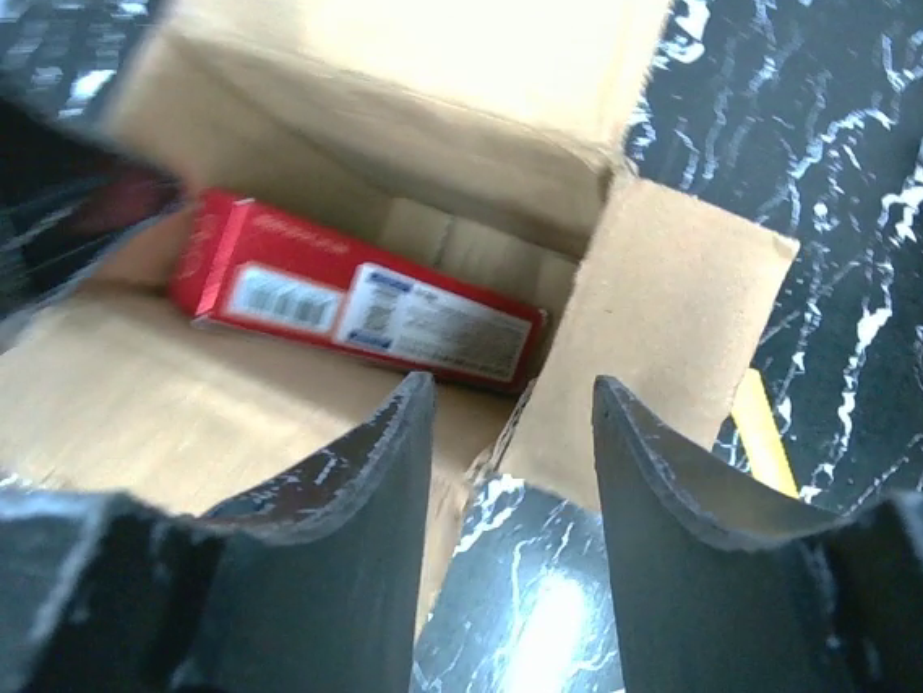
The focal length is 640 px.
Test: the red carton width greater than 7.1 centimetres?
A) No B) Yes
Answer: A)
I'm trying to tell which is farther from the camera, the box located at 333,72 or the red carton.
A) the box B) the red carton
Answer: B)
